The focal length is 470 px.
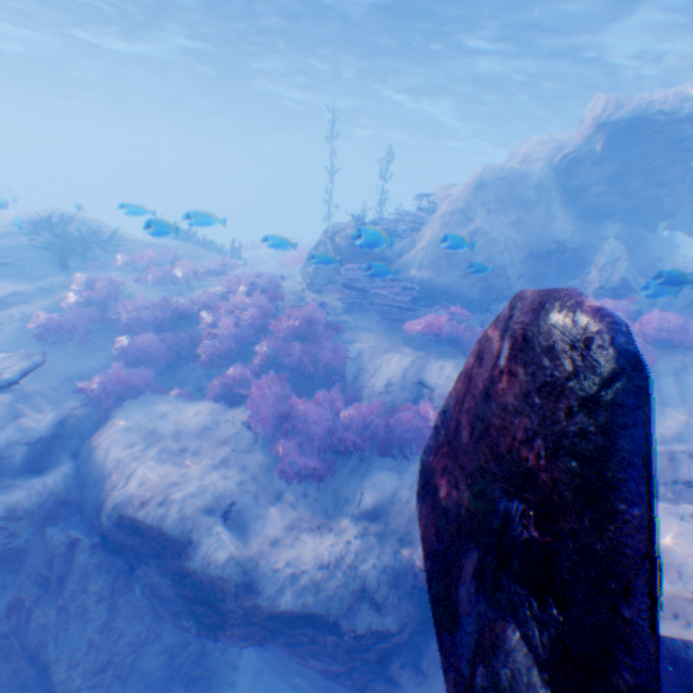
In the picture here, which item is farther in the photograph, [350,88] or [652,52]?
[350,88]

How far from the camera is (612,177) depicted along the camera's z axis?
47.8 feet

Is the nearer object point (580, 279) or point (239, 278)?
point (580, 279)

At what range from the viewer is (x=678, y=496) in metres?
7.23

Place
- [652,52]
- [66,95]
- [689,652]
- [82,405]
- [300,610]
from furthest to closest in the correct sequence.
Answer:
[66,95] > [652,52] > [82,405] > [300,610] > [689,652]

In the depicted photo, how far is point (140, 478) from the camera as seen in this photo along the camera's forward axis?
26.6 ft

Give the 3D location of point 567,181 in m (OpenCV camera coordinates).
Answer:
(7.05, -5.30, 15.13)

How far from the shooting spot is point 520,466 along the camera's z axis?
210 cm

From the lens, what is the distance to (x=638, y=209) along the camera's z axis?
14783 millimetres

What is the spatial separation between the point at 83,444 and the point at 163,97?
124ft

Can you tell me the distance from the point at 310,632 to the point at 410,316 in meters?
7.71

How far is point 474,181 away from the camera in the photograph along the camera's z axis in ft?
47.4

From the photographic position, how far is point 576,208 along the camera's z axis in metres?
15.3

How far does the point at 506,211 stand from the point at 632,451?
13.9 m

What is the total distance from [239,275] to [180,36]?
1746cm

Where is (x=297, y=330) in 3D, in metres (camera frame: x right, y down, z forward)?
(-1.19, -0.41, 11.29)

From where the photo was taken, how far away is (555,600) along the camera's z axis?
1.74 meters

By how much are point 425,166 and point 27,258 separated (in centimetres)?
5450

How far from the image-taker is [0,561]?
23.9ft

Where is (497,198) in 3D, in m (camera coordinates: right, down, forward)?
(4.55, -4.52, 14.27)

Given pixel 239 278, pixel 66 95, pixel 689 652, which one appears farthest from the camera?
pixel 66 95

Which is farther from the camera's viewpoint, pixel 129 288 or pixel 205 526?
pixel 129 288

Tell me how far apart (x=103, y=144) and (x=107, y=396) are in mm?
80662
